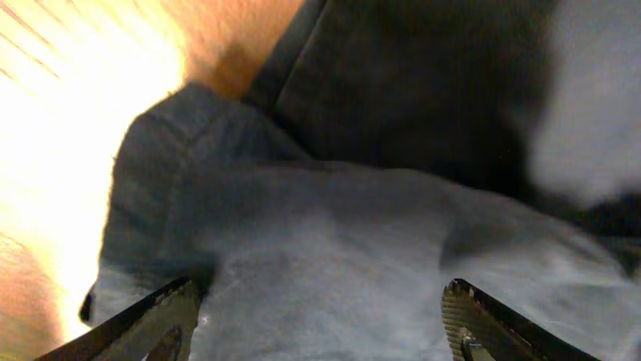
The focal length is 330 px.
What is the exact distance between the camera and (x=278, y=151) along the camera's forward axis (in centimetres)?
11.8

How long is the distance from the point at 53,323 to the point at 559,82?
0.237 m

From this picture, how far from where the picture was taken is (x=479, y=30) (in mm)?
123

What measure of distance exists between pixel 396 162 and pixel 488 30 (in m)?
0.061

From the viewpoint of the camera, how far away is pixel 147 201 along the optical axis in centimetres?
9.9

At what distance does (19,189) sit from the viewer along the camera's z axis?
109mm

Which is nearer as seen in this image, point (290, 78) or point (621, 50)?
point (290, 78)

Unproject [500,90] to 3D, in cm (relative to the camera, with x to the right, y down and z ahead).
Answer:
(7.5, -3.8, 13.7)

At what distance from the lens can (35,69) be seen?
9.7 cm

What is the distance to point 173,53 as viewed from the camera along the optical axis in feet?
0.340

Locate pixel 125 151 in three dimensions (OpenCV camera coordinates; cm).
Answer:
(-5.9, -0.9, 9.6)

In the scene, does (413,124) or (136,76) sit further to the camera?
(413,124)

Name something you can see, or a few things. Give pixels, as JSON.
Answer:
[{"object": "grey-blue fabric", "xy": [331, 241]}]

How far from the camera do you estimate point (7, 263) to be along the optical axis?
119mm

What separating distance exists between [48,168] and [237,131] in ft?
0.217

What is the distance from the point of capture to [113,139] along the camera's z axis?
0.361 ft

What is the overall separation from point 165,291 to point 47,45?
8.1 centimetres
